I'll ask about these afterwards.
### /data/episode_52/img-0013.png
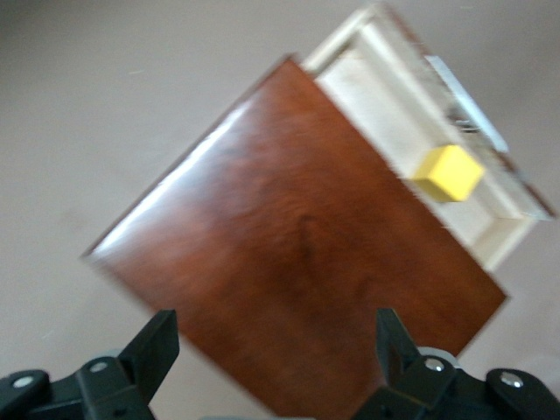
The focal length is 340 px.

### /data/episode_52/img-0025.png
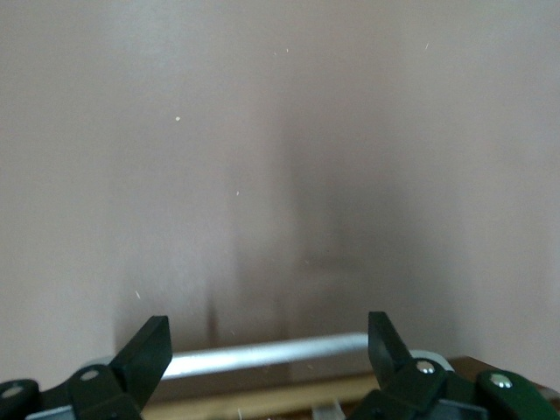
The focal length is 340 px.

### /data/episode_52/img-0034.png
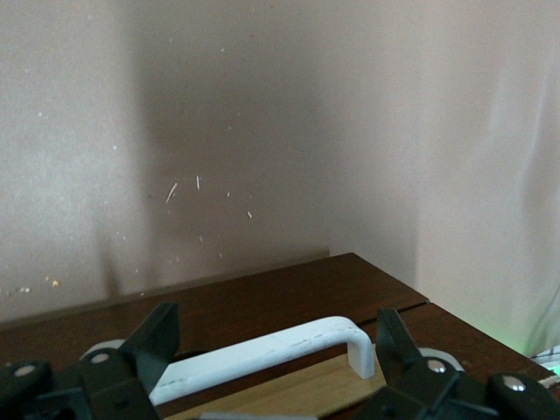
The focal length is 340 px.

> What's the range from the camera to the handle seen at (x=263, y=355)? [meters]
The distance between the lens and the handle seen at (x=263, y=355) is 0.152 meters.
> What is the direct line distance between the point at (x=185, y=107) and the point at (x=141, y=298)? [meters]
The direct distance between the point at (x=185, y=107) and the point at (x=141, y=298) works out to 0.154 meters.
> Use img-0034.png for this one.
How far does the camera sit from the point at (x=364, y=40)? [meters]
From the lens, the point at (x=364, y=40) is about 0.294 meters away.
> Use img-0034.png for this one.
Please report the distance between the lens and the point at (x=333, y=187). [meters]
The estimated depth of the point at (x=333, y=187) from the camera is 0.316 meters.
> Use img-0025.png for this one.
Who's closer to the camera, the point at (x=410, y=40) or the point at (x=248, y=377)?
Looking at the point at (x=410, y=40) and the point at (x=248, y=377), what sits nearer the lens is the point at (x=248, y=377).
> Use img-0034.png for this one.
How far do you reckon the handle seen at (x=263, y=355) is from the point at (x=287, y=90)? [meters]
The 3D distance between the handle seen at (x=263, y=355) and the point at (x=287, y=90) comes to 0.210 meters.
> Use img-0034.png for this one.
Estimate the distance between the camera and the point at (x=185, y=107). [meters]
The point at (x=185, y=107) sits 0.255 meters from the camera.
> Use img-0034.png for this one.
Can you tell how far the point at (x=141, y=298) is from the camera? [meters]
From where the picture was taken, the point at (x=141, y=298) is about 0.271 meters away.
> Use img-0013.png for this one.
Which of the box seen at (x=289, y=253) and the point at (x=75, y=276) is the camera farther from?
Comparing the point at (x=75, y=276) and the box seen at (x=289, y=253), the more distant object is the point at (x=75, y=276).
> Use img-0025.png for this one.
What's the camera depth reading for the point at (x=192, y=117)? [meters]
The distance between the lens and the point at (x=192, y=117) is 0.370 meters.
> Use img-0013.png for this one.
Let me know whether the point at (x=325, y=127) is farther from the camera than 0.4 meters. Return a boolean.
false
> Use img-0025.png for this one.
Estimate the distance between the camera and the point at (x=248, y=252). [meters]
The point at (x=248, y=252) lies at roughly 0.362 meters from the camera.
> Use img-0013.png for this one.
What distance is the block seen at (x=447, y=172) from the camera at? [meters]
The z-distance from the camera to the block seen at (x=447, y=172) is 0.470 meters.
